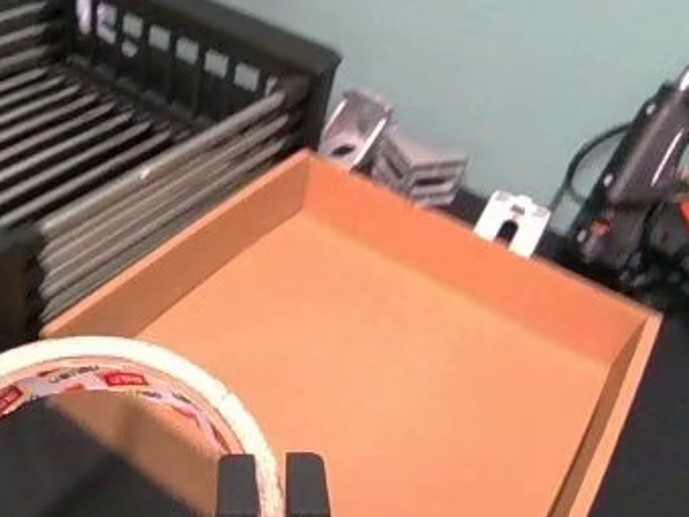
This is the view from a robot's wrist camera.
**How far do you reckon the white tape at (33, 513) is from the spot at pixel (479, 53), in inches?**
I'd say 14.3 inches.

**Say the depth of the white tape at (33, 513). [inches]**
Estimated at 11.2 inches.

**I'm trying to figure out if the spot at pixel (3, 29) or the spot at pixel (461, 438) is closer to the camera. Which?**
The spot at pixel (461, 438) is in front.

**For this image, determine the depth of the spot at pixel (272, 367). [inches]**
Somewhere near 14.6 inches.

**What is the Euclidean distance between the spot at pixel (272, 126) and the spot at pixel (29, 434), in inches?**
I'd say 7.9 inches.

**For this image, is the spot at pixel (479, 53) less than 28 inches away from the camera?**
yes

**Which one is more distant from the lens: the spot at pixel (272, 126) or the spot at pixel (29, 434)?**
The more distant is the spot at pixel (272, 126).

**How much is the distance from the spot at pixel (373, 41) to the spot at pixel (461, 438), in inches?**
~11.1 inches

